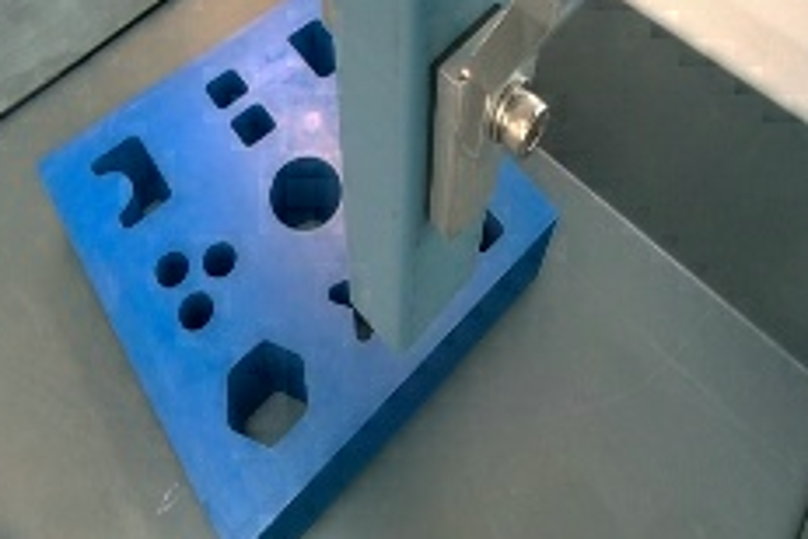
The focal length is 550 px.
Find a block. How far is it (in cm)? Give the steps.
Pixel: (204, 215)
Opposite edges: (105, 120), (418, 406)
Size in pixels = sqrt((418 - 105)^2 + (406 - 120)^2) = 424 px
Physical size ≈ 23.9 cm
Depth = focal length * physical size / size in pixels = 550 * 23.9 / 424 = 31.0 cm
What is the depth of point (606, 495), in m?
0.31
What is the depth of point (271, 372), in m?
0.31
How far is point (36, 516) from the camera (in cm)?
29.4
